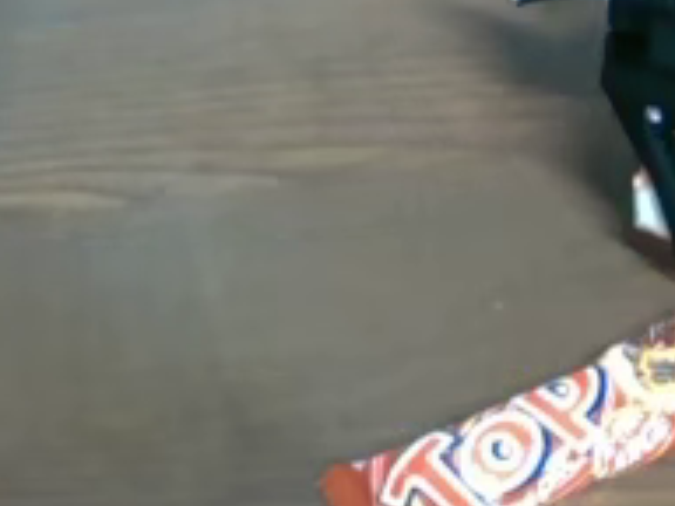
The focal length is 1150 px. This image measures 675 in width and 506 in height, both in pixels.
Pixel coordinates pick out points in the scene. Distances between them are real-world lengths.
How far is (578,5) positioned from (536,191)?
5.12 inches

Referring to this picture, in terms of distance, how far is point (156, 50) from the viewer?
57.5 centimetres

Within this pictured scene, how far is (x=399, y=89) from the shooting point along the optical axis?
0.55 metres

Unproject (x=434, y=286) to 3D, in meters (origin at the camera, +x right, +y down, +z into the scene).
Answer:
(0.037, 0.013, 0.472)

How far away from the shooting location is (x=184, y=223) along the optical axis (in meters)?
0.50

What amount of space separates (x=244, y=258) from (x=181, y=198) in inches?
1.85

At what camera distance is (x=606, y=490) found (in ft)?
1.36

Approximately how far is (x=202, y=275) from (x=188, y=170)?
2.49 inches

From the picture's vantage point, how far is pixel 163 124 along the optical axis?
1.770 ft

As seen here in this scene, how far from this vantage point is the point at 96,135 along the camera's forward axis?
536mm

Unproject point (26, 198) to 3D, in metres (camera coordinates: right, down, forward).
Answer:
(-0.144, -0.025, 0.511)

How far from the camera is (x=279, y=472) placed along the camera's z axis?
420 mm

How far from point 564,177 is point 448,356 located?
10.8 cm

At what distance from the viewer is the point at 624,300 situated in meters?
0.47

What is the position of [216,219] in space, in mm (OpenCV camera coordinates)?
(-55, -15, 500)

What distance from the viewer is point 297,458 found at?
0.42 meters

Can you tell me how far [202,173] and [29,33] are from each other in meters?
0.15
